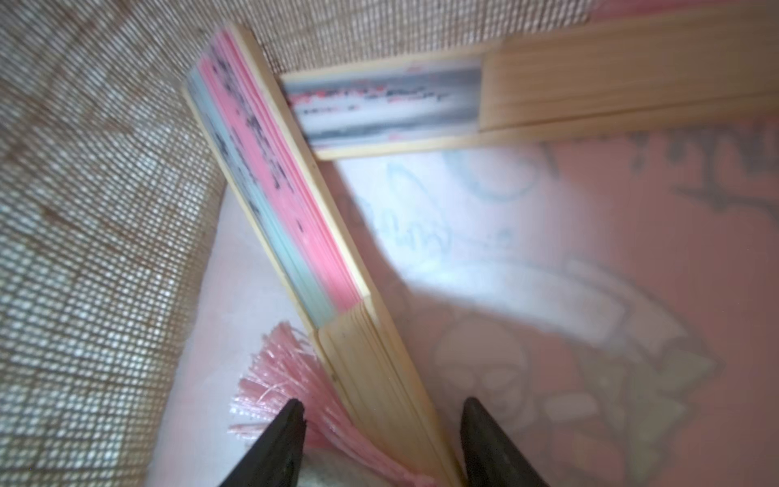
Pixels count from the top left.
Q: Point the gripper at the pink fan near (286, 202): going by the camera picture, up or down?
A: up
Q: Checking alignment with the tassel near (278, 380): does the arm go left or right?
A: left
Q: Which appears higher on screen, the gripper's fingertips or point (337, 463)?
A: the gripper's fingertips
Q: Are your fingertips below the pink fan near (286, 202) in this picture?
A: yes
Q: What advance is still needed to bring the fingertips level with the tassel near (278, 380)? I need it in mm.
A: 14
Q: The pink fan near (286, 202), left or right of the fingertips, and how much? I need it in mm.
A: left 38
